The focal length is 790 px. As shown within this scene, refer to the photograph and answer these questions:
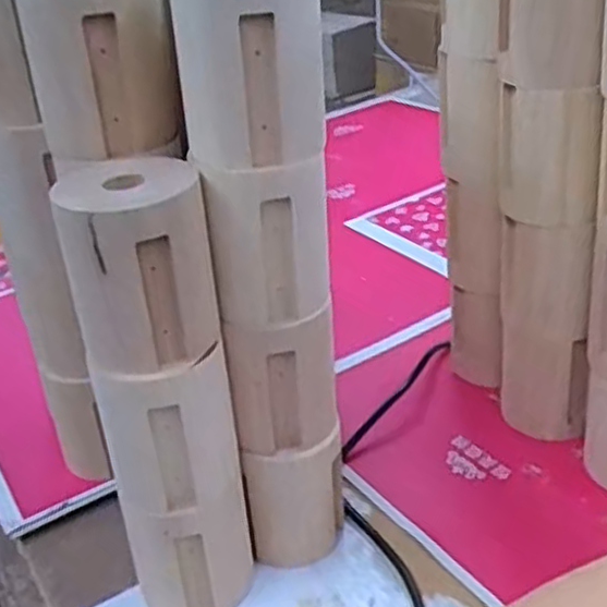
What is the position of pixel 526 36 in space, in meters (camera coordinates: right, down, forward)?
(0.144, -0.173, 0.515)

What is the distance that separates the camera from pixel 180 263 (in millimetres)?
426

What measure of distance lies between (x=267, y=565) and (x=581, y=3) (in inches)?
16.63

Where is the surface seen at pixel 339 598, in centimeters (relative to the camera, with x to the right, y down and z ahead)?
(2.4, 20.1, 54.5)

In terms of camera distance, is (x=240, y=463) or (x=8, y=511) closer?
(x=240, y=463)

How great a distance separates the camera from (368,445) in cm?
66.0

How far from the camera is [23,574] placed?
596 millimetres

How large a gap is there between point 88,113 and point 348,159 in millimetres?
862

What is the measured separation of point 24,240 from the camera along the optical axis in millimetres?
595

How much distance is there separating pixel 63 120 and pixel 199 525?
0.260 metres

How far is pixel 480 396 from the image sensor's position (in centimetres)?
72.3

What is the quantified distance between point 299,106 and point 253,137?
1.29 inches

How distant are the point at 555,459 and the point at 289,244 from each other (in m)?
0.323

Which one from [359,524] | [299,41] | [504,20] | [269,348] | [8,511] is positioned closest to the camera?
[299,41]

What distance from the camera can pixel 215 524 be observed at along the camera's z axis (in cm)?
51.0

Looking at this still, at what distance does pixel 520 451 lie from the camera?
65.7cm

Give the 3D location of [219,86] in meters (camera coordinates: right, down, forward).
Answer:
(-0.045, -0.117, 0.425)

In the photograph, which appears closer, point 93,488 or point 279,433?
point 279,433

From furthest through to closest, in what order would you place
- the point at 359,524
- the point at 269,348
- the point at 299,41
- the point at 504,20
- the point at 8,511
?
the point at 8,511 → the point at 359,524 → the point at 504,20 → the point at 269,348 → the point at 299,41

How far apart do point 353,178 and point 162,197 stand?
0.851 m

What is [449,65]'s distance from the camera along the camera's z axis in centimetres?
60.6

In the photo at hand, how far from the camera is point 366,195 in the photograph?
1.199 metres

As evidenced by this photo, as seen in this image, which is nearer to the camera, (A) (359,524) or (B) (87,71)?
(B) (87,71)
